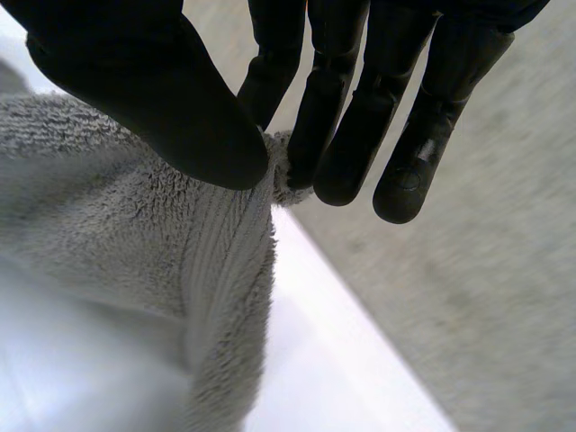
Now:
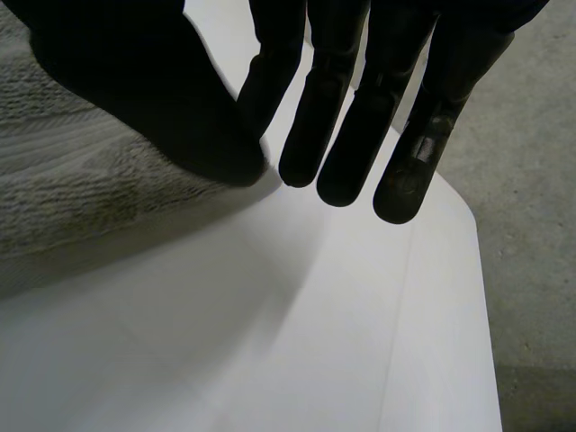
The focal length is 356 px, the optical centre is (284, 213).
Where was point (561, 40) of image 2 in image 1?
[557, 343]
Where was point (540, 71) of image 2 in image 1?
[542, 362]
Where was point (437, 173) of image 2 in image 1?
[450, 422]
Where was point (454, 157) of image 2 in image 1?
[465, 413]
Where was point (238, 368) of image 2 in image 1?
out of view
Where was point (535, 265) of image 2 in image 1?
out of view
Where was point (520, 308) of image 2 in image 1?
out of view
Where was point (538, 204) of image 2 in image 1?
out of view
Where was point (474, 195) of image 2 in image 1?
out of view
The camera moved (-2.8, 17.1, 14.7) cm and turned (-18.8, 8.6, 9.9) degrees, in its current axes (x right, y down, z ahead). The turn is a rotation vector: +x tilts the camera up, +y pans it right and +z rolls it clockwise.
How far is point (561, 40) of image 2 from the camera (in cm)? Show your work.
Same point in image 1: (557, 343)
Lens distortion: small
Without the rotation = (557, 343) rotated by (18.8, -8.6, -9.9) degrees = (478, 178)
Shift in y = 178 - 40 = 138 px
Pixels from centre = 178 - 213 = -35 px
Depth = (focal length * move down - pixels from centre * move ahead) / shift = (356 * 17.1 - (-35) * 14.7) / 138 = (6087.6 - (-514.5)) / 138 = 6602.1 / 138 = 47.8 cm
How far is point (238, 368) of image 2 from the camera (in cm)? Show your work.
Same point in image 1: out of view, so can't triangulate
Depth ≈ 17.3 cm
